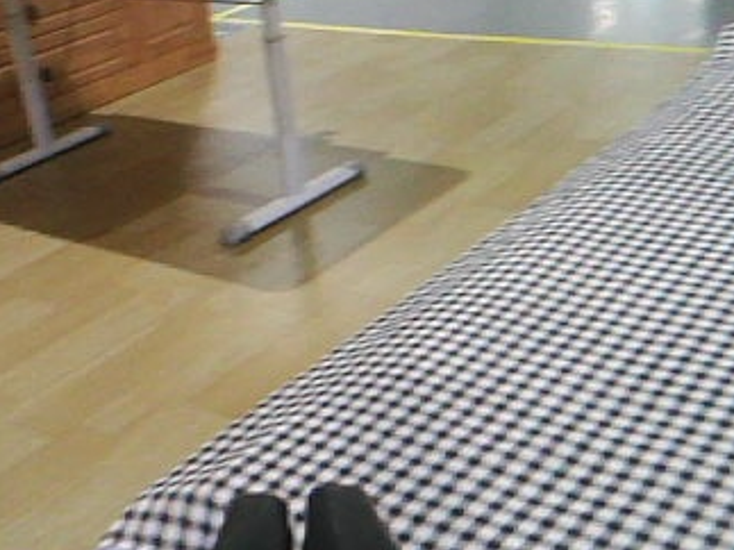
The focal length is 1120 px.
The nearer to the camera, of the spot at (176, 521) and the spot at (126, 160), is the spot at (176, 521).
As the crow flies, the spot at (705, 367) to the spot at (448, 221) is 166.2 cm.
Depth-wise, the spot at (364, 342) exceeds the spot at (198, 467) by 17.6 cm.
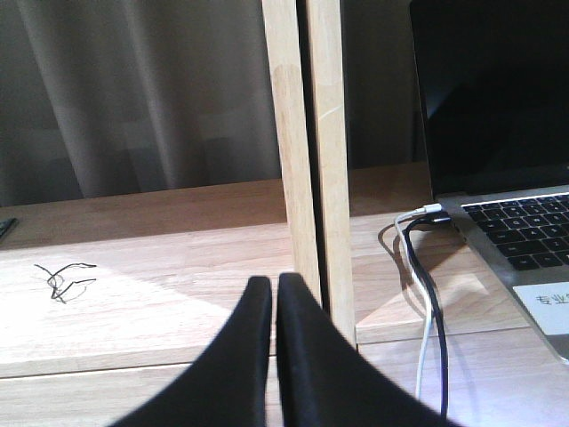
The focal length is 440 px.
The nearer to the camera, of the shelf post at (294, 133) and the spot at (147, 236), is the shelf post at (294, 133).
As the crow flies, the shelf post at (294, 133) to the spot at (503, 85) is 32.0 cm.
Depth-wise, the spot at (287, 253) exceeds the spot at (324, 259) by 11.3 cm.
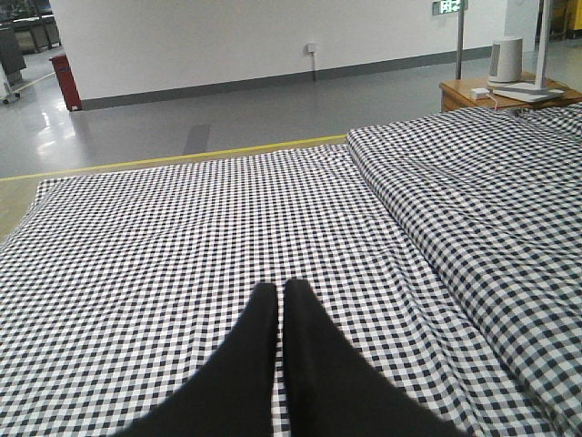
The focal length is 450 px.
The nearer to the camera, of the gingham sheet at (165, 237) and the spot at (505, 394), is the spot at (505, 394).
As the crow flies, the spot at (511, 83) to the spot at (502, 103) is 24.5 cm.
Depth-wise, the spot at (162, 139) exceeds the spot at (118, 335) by 275.5 cm.
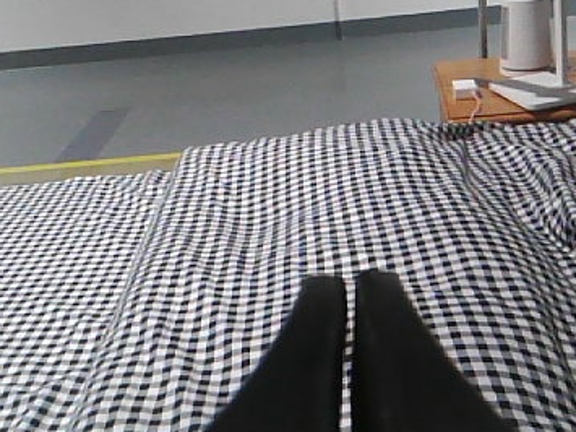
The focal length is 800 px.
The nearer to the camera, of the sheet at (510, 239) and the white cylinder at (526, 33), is the sheet.
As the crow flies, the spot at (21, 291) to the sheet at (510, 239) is 69.5 cm.
